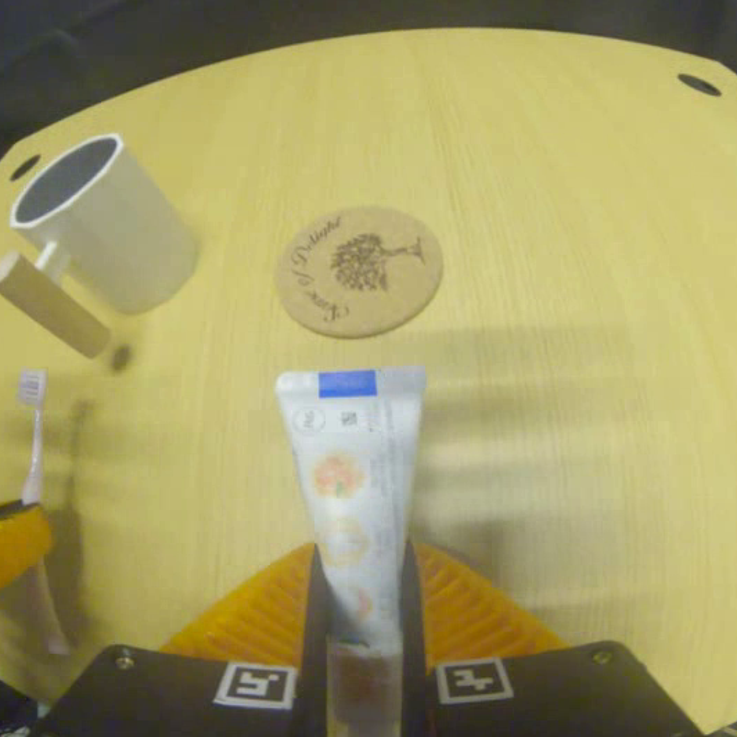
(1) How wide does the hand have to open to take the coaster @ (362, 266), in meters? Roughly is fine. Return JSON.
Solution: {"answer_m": 0.09}
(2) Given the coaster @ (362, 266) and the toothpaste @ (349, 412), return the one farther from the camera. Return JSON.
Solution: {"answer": "coaster"}
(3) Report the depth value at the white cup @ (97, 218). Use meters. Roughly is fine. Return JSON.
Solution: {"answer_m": 0.18}
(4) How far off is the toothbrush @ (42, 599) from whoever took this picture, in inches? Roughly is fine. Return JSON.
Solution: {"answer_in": 6}
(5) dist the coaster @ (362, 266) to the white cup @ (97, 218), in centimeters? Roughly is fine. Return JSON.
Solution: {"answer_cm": 15}
